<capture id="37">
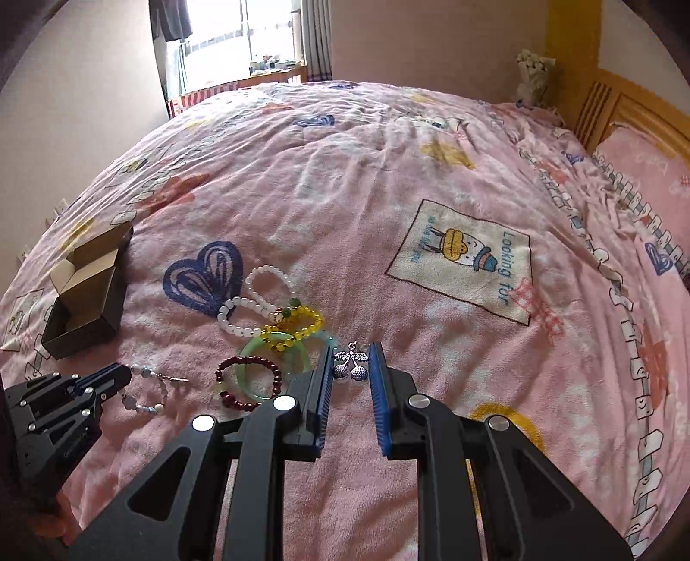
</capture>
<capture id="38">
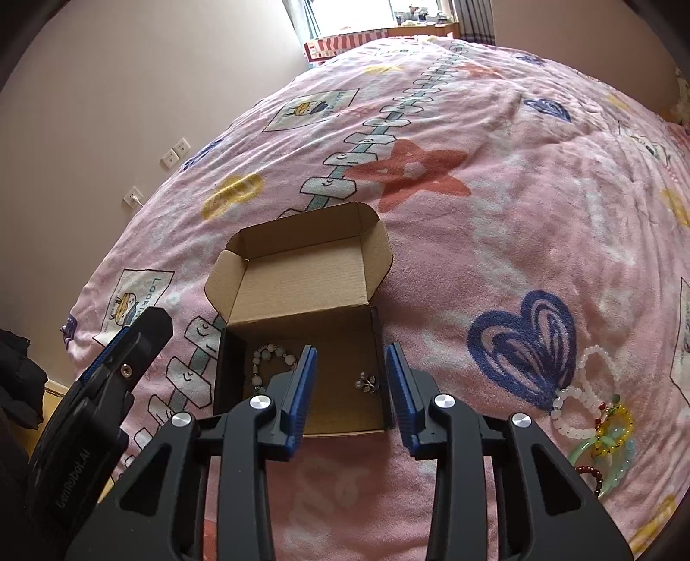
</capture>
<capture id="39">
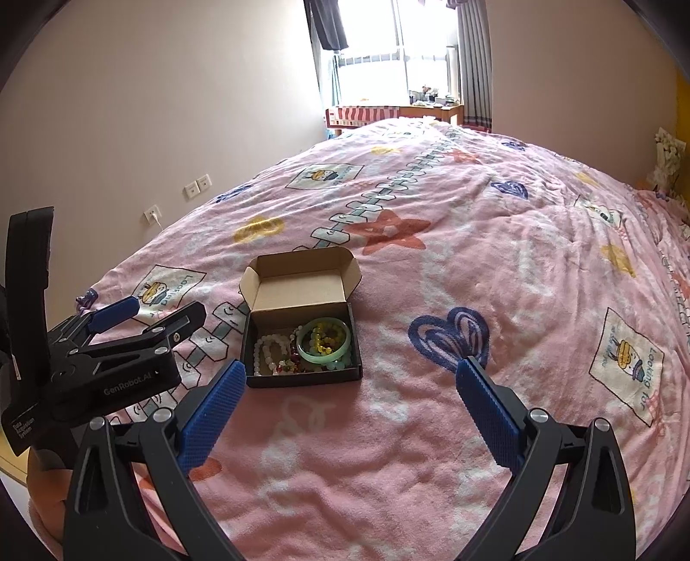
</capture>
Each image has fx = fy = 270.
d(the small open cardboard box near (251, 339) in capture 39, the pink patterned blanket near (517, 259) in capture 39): 0.481 m
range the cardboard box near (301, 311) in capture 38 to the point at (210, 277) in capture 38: 0.104 m
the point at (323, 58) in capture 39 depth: 2.125 m
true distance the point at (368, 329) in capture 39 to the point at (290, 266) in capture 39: 0.179 m
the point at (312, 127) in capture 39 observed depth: 1.947 m
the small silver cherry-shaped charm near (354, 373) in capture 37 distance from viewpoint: 0.118 m
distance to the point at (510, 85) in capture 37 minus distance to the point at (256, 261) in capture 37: 0.804 m
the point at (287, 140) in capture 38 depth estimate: 0.451 m
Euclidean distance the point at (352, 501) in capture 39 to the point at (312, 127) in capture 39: 2.346 m
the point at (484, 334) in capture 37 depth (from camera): 0.249 m
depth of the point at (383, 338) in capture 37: 0.254 m
